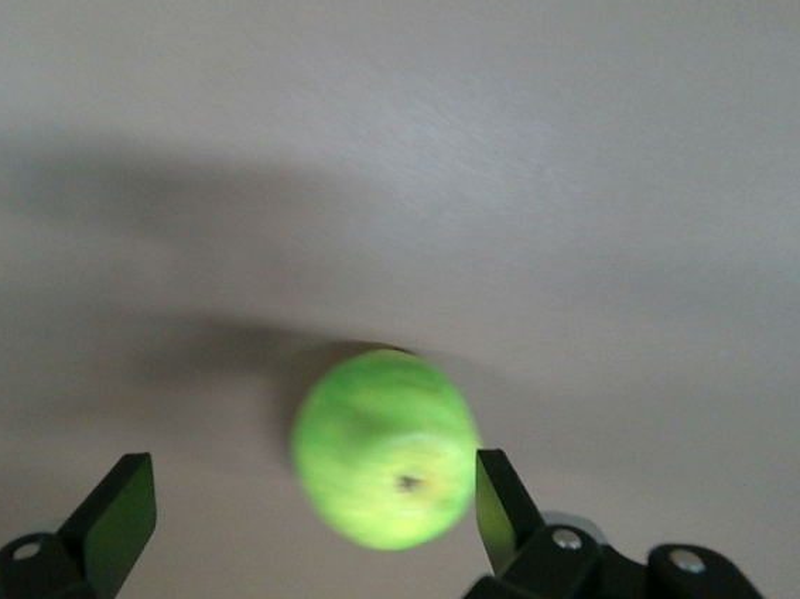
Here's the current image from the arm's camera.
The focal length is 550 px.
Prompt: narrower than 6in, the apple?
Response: Yes

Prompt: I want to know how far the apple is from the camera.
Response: Roughly 7.9in

